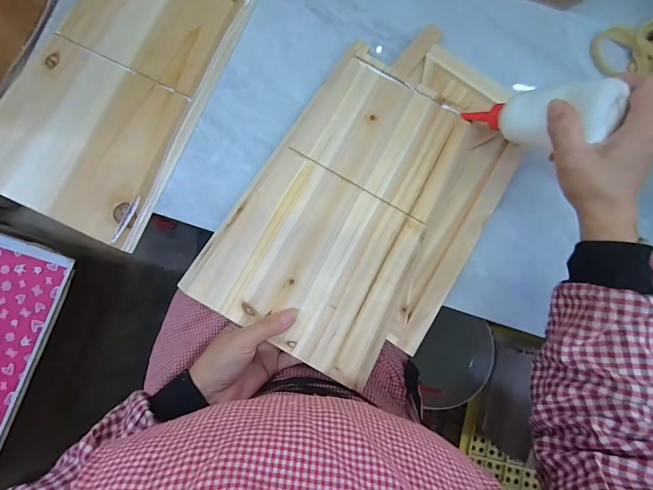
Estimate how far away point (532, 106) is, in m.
0.332
